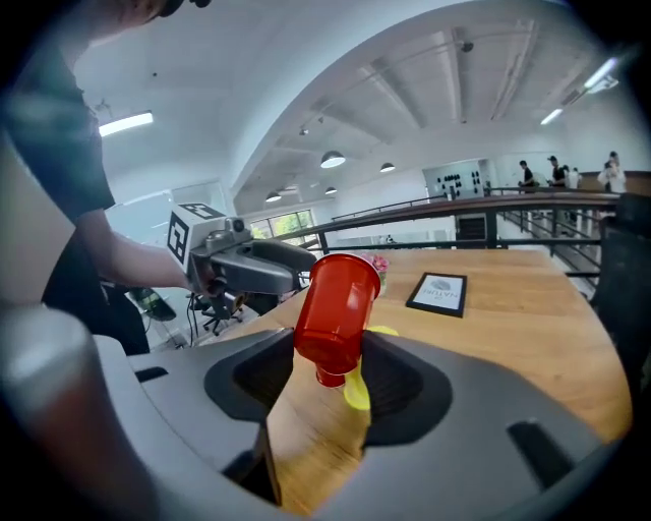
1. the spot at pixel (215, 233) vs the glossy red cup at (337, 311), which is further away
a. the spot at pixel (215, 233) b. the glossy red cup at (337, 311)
a.
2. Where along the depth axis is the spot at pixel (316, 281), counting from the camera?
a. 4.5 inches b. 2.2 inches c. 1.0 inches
a.
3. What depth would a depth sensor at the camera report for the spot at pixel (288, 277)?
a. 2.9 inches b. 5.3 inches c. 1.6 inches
b.
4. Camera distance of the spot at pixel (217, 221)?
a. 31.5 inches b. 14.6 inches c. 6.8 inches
c.
